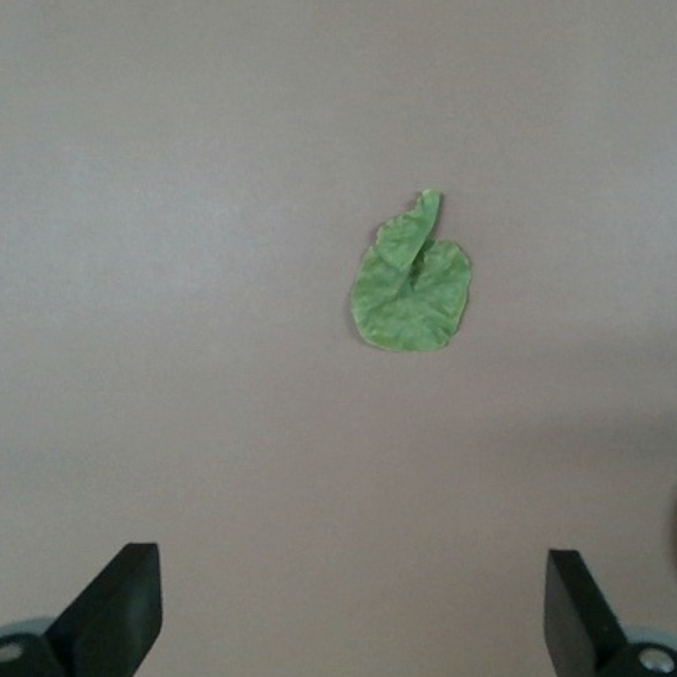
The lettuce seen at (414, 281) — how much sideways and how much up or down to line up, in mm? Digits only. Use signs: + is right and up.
27, 73
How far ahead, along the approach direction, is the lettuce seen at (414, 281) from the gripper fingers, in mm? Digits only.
441
